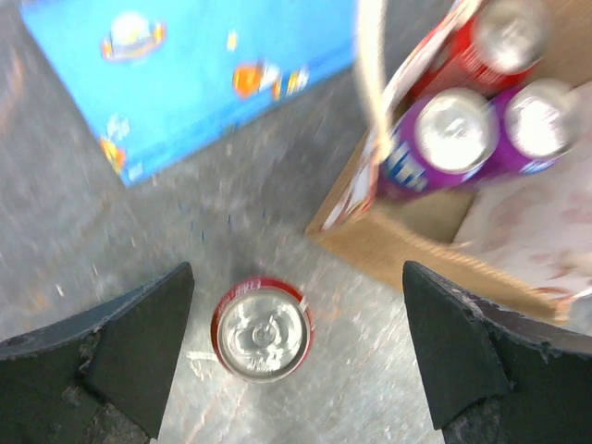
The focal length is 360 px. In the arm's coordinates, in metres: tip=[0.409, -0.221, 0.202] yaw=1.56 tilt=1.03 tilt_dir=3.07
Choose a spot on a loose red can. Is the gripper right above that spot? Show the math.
Loose red can: at (264, 333)
Going straight down, the gripper lands at: (279, 272)
Offset right in the image ≈ -0.014 m
Offset up in the image ≈ -0.037 m
Image right, in the arm's axes = (cos(yaw), sin(yaw)) = (cos(1.56), sin(1.56)) = (0.011, 1.000)
Image up, in the arm's axes = (-sin(yaw), cos(yaw)) = (-1.000, 0.011)
Move = offset right · image right + offset up · image up = -0.014 · (0.011, 1.000) + (-0.037) · (-1.000, 0.011) = (0.037, -0.014) m
Target = tip + move = (0.409, -0.221) + (0.037, -0.014) = (0.446, -0.235) m
Distance to move = √(0.037² + (-0.014)²) = 0.040 m
Lined up (within 0.02 m)? 0.040 ≥ 0.02, so no
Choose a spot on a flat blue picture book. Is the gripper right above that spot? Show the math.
Flat blue picture book: at (203, 74)
Going straight down, the gripper lands at: (279, 272)
Offset right in the image ≈ -0.071 m
Offset up in the image ≈ 0.181 m
Image right, in the arm's axes = (cos(yaw), sin(yaw)) = (cos(1.56), sin(1.56)) = (0.011, 1.000)
Image up, in the arm's axes = (-sin(yaw), cos(yaw)) = (-1.000, 0.011)
Move = offset right · image right + offset up · image up = -0.071 · (0.011, 1.000) + 0.181 · (-1.000, 0.011) = (-0.182, -0.069) m
Target = tip + move = (0.409, -0.221) + (-0.182, -0.069) = (0.227, -0.290) m
Distance to move = √((-0.182)² + (-0.069)²) = 0.195 m
Lined up (within 0.02 m)? 0.195 ≥ 0.02, so no
